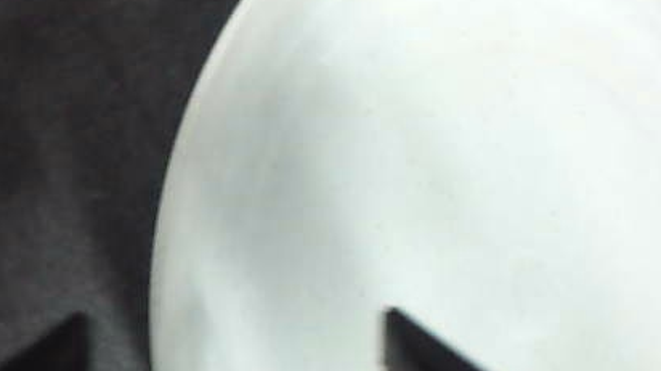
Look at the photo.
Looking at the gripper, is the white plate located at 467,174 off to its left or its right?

To line up with the white plate located at 467,174, the gripper must shift right.

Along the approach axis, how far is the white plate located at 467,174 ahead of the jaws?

The approach depth from the fingertips to the white plate located at 467,174 is about 0.07 meters.

